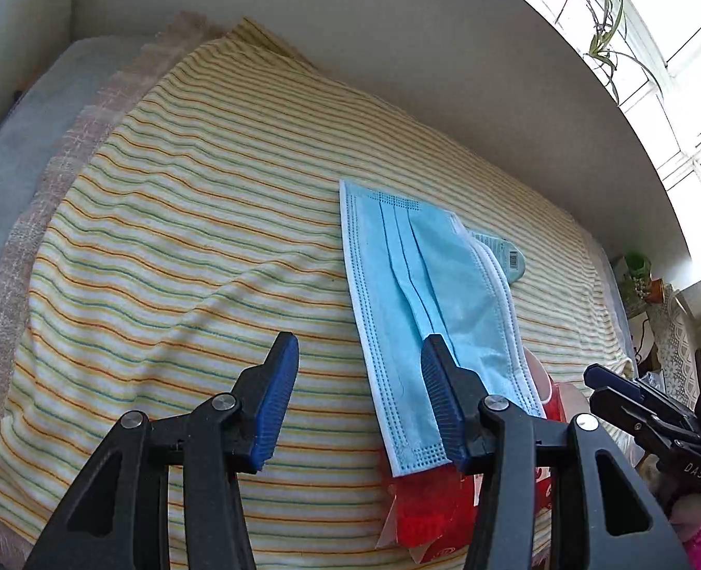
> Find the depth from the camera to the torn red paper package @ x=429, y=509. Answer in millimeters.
106
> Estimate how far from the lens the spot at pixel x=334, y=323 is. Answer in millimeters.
157
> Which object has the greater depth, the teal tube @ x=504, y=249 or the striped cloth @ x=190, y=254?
teal tube
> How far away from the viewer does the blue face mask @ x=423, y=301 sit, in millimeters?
165
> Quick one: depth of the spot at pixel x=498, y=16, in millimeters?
194
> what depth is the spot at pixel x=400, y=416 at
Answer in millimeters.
119
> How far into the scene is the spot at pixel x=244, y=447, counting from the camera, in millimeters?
65
